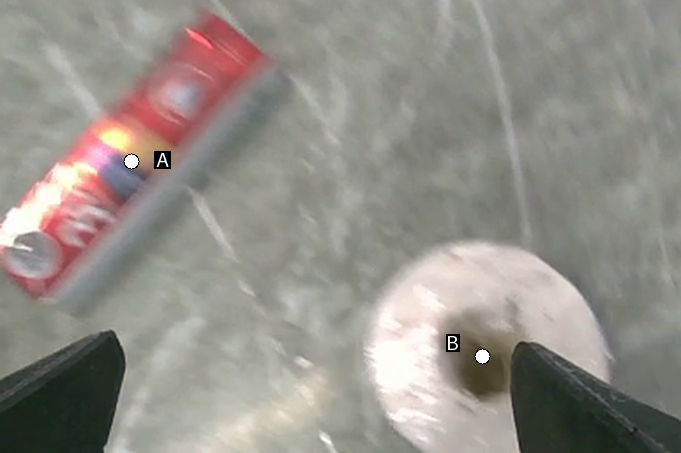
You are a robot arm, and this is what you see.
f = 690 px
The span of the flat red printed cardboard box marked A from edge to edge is 0.07 m.
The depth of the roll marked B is 0.29 m.
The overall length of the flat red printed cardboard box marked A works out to 0.20 m.
